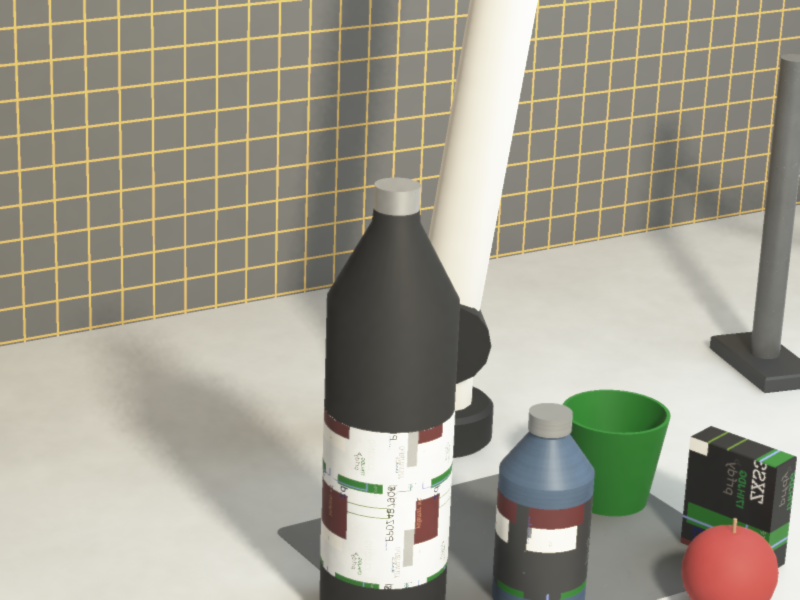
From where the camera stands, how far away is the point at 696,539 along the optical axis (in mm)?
1469

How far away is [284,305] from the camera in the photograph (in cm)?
200.1

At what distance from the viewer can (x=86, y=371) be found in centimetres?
183.7

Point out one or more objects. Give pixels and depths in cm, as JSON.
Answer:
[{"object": "bottle", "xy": [543, 512], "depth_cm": 143.1}, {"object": "box", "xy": [738, 488], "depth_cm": 152.5}]

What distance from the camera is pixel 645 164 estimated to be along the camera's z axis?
7.239ft

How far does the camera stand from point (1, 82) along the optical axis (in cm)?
180.0

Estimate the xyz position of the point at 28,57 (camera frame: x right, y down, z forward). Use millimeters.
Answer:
(-319, -208, 1805)

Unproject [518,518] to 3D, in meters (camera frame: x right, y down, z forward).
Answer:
(0.081, 0.150, 1.439)

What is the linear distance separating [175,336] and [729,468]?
60.0cm

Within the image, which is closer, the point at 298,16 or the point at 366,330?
the point at 366,330

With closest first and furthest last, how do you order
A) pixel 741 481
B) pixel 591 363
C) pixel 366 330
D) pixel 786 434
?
1. pixel 366 330
2. pixel 741 481
3. pixel 786 434
4. pixel 591 363

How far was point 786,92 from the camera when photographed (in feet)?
5.885

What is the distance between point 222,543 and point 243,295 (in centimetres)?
48.6

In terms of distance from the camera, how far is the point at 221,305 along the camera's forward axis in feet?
6.531

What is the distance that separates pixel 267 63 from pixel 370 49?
109mm

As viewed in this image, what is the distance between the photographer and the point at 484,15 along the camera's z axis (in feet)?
5.213

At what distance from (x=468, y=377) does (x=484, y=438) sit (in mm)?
60

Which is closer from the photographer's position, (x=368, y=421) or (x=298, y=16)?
(x=368, y=421)
